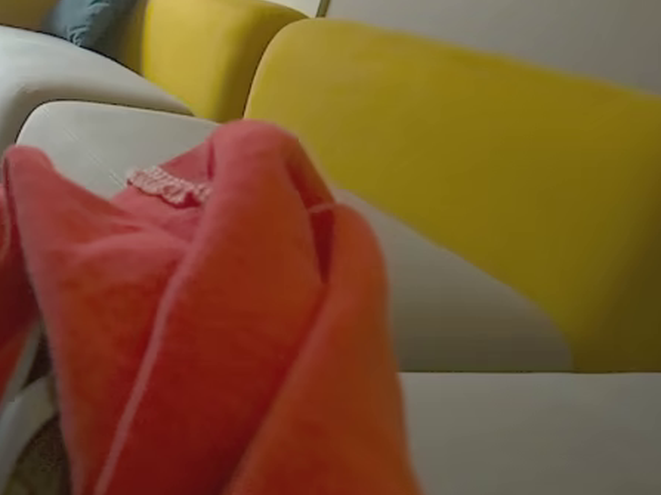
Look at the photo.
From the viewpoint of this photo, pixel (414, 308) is 3.1 feet away.
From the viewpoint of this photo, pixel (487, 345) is 3.2 feet away.
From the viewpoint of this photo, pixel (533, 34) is 5.1 feet away.
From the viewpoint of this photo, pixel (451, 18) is 5.6 feet away.
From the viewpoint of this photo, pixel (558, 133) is 4.0 feet away.
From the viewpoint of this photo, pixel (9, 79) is 5.6 feet away.
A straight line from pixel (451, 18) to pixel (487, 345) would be 3.2 feet long.
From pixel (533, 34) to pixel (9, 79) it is 3.9 feet.
